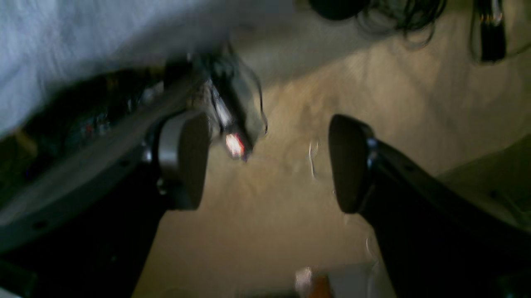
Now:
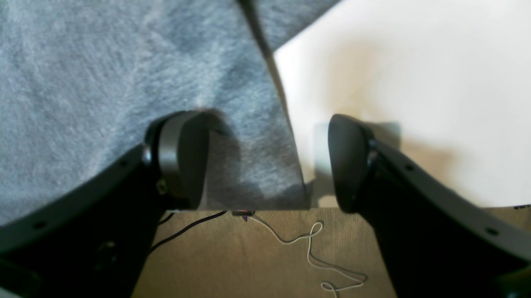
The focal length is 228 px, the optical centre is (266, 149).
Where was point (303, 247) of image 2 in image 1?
[307, 168]
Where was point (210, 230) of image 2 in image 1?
[218, 182]
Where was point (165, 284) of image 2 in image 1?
[195, 246]
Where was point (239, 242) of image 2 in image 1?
[248, 184]
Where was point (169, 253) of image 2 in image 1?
[188, 216]
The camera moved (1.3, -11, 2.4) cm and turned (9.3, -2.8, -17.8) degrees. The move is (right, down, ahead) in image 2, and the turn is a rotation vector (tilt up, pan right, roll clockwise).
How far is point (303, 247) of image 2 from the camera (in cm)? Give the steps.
In image 1: (307, 168)
Lens distortion: small
Corrected for the turn = (307, 168) rotated by (-9.3, 2.8, 17.8) degrees = (306, 220)
Parallax in y = 220 - 247 = -27 px
Pixels from centre = 220 - 149 = 71 px
Depth = (focal length × move down - pixels from centre × move ahead) / parallax = (228 × (-11) - 71 × 2.4) / (-27) = (-2508 - 170.4) / (-27) = -2678.4 / (-27) = 99.2 cm
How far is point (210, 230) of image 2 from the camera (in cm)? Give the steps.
In image 1: (218, 182)
Lens distortion: small
Corrected for the turn = (218, 182) rotated by (-9.3, 2.8, 17.8) degrees = (214, 205)
Parallax in y = 205 - 230 = -25 px
Pixels from centre = 205 - 149 = 56 px
Depth = (focal length × move down - pixels from centre × move ahead) / parallax = (228 × (-11) - 56 × 2.4) / (-25) = (-2508 - 134.4) / (-25) = -2642.4 / (-25) = 105.7 cm
